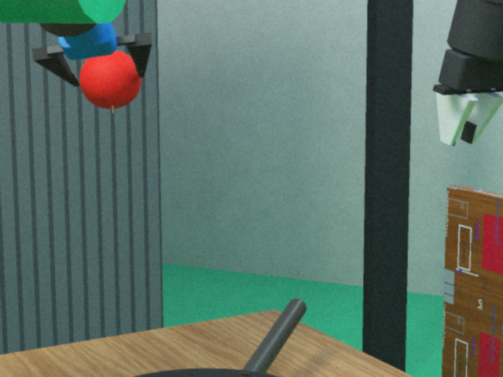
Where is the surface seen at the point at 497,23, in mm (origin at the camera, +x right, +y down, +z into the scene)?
(206, -138, 894)

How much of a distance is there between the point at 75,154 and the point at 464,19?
141.6 centimetres

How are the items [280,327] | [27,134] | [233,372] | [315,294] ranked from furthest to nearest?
[315,294]
[27,134]
[280,327]
[233,372]

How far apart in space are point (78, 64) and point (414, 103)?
1.88 meters

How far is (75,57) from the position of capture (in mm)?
1240

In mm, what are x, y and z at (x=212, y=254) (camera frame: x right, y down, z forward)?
(-156, 263, 4282)

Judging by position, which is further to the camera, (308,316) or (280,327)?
(308,316)

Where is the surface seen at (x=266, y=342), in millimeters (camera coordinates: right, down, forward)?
(16, 162, 1122)

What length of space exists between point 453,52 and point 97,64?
55.5cm

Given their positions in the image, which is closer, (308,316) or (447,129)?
(447,129)

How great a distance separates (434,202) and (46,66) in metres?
2.72

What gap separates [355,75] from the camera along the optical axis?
3.90 meters

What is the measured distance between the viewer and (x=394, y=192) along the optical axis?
113.92 inches

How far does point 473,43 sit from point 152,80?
1.43 m

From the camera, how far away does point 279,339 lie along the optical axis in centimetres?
113.5

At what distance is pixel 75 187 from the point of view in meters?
2.22

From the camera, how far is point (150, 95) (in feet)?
7.46

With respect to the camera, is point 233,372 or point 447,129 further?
point 233,372

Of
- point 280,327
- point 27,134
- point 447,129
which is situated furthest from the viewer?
point 27,134

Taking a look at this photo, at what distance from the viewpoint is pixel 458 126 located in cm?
93.6

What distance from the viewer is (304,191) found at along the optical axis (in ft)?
13.33

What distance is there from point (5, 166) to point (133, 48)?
0.95m

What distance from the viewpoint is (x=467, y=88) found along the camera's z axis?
922mm
